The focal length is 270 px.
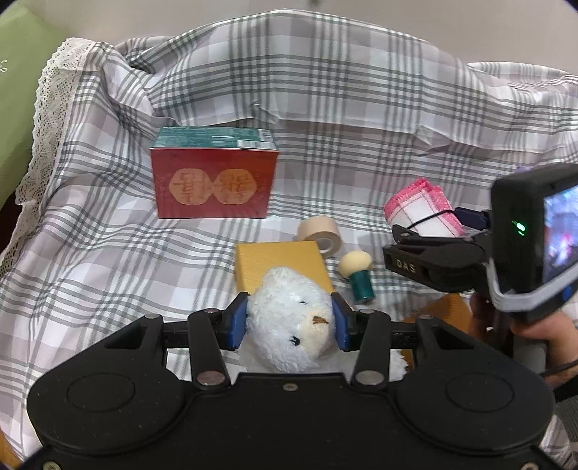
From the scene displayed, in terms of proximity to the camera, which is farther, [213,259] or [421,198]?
[213,259]

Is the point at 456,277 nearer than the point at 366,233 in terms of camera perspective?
Yes

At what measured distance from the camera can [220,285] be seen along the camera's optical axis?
10.22 inches

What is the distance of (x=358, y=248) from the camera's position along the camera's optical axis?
33.6 centimetres

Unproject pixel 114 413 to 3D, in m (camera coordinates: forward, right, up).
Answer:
(0.040, -0.039, -0.039)

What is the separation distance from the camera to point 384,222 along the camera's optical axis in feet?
1.237

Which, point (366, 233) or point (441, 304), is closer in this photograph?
point (441, 304)

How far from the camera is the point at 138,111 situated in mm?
269

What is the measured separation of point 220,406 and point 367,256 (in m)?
0.257

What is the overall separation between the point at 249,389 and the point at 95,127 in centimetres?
33.6

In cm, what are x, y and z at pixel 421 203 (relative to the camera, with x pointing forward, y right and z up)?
(25.3, 13.3, 3.4)

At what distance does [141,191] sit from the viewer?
1.033ft

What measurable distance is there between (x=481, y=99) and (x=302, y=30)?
0.793 ft

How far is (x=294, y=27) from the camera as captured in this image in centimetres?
24.2

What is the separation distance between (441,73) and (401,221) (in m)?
0.209

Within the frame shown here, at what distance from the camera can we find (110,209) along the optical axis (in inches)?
11.23

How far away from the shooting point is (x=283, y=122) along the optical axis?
12.34 inches

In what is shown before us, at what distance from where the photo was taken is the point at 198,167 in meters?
0.268

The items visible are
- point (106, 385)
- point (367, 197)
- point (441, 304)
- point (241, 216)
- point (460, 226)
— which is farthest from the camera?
point (367, 197)

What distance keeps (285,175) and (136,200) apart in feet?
0.674

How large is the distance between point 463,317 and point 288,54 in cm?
36.9

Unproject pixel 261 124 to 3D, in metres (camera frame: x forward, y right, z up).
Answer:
(0.324, -0.038, 0.142)

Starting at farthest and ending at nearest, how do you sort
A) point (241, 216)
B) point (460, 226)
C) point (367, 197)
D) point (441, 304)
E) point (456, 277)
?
point (367, 197) → point (241, 216) → point (441, 304) → point (460, 226) → point (456, 277)
